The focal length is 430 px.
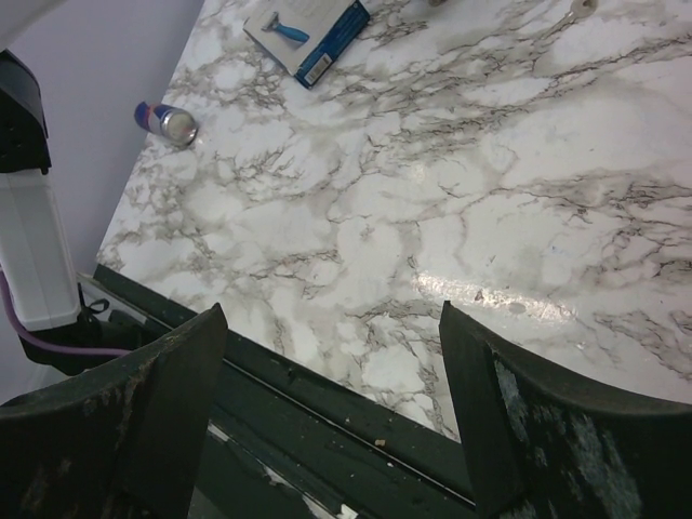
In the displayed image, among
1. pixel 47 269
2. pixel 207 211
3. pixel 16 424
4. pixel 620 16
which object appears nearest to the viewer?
pixel 16 424

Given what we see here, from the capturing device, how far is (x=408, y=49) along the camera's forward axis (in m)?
0.456

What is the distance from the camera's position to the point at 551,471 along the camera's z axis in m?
0.068

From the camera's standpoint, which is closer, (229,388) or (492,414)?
(492,414)

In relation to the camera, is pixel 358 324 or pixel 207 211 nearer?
pixel 358 324

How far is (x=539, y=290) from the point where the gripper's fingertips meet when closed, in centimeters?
21.3

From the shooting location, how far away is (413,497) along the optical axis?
12.37 inches

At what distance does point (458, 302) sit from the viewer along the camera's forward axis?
0.339 metres

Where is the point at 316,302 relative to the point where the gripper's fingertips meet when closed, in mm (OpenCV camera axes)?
(-26, 21, 275)

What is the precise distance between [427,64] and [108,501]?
17.78 inches

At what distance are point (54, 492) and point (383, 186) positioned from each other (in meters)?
0.379

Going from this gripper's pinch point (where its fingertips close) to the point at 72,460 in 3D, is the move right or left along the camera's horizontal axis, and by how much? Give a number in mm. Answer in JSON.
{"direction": "left", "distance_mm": 38}

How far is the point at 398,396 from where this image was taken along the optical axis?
1.130ft

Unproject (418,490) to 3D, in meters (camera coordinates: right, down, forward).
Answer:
(0.052, 0.170, 0.314)

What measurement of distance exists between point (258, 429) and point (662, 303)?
354 mm

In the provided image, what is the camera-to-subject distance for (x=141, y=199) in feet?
2.345

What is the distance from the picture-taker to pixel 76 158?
28.73 inches

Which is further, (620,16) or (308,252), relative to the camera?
(308,252)

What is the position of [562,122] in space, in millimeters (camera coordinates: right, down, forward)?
(169, -110, 333)

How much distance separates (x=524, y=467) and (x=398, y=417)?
0.276m

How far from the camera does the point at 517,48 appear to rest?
1.238 feet

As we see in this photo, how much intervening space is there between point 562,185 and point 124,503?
0.331 meters

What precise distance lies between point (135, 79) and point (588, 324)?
0.834 meters

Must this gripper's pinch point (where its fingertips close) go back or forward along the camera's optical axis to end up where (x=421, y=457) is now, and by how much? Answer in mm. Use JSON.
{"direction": "forward", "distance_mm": 171}

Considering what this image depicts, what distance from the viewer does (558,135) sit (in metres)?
0.332

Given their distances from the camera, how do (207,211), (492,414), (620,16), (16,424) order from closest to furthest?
(16,424) → (492,414) → (620,16) → (207,211)

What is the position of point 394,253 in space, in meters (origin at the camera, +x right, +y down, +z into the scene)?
(0.041, -0.008, 0.388)
